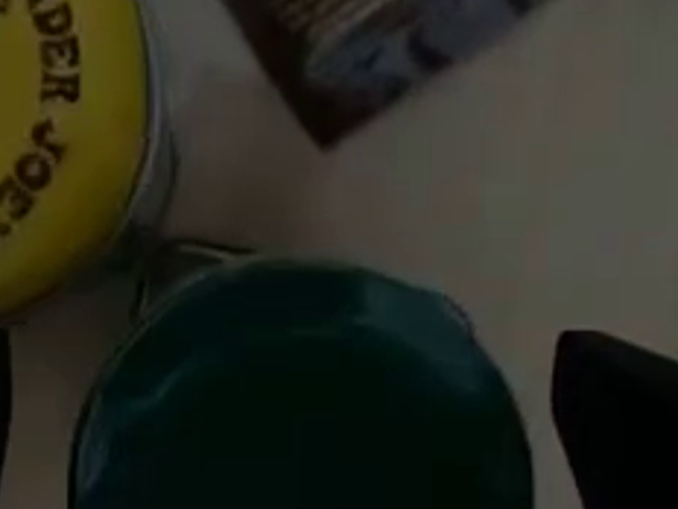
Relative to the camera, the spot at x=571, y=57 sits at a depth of 0.20 m.
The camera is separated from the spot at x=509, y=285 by 0.20 m.
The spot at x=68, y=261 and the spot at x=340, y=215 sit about 0.11 m from each other.
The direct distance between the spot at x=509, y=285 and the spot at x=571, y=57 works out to 0.05 m.
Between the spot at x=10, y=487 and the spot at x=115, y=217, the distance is 0.12 m.
